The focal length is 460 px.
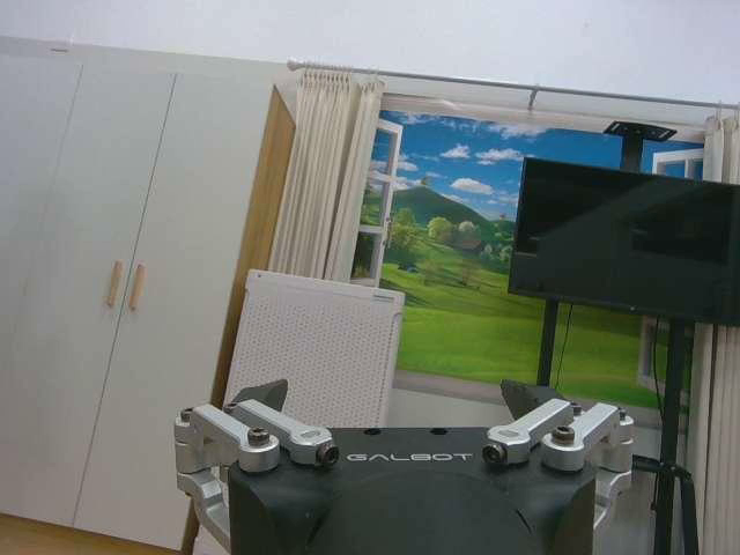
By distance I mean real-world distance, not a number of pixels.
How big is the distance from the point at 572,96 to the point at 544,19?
0.434 m

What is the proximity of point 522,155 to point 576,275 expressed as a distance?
672 millimetres

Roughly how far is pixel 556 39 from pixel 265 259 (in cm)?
174.9

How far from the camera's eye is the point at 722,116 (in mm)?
1967

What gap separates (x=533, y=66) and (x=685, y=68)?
0.693 meters

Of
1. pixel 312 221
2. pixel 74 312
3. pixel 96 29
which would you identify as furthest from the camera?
pixel 96 29

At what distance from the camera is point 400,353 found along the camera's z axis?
2036mm

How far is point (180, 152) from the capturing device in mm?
1713

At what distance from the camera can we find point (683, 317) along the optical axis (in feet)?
5.695

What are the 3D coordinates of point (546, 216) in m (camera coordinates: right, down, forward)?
(0.692, -0.263, 1.800)

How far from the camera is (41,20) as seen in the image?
2.470m

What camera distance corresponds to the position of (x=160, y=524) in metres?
1.536

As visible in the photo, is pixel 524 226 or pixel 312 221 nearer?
pixel 524 226

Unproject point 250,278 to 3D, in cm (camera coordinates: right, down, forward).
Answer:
(-42.6, -1.8, 160.0)

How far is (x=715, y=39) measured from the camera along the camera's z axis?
2.126 meters

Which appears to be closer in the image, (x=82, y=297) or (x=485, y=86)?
(x=82, y=297)

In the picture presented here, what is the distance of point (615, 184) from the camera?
1.801 metres

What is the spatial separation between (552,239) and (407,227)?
25.27 inches

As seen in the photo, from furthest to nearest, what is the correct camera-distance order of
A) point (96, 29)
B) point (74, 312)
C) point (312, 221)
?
1. point (96, 29)
2. point (312, 221)
3. point (74, 312)

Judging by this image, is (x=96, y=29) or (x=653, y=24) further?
(x=96, y=29)

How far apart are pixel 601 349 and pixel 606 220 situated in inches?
22.53

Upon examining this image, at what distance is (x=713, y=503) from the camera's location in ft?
5.634

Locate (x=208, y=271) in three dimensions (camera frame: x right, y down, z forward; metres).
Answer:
(-0.589, -0.044, 1.644)
